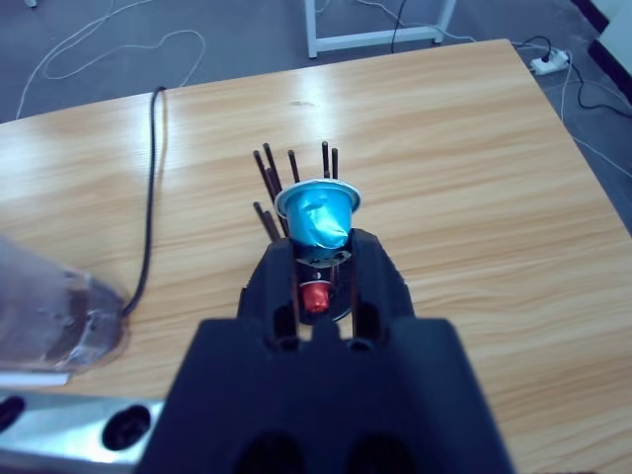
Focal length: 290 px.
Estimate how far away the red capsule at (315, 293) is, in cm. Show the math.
Real size ≈ 3.1 cm
Opposite edges: (315, 281), (315, 312)
Size in the image = 312 - 281 = 31 px
Depth = focal length × real size / size in the image = 290 × 3.1 / 31 = 29.0 cm
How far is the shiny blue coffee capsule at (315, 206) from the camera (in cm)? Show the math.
Real size ≈ 2.8 cm
Opposite edges: (301, 246), (326, 178)
Size in the image = √((326 - 301)² + (246 - 178)²) = 72 px
Depth = focal length × real size / size in the image = 290 × 2.8 / 72 = 11.3 cm
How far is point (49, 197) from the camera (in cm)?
40.0
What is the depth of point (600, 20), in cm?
164.1
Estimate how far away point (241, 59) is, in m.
1.630
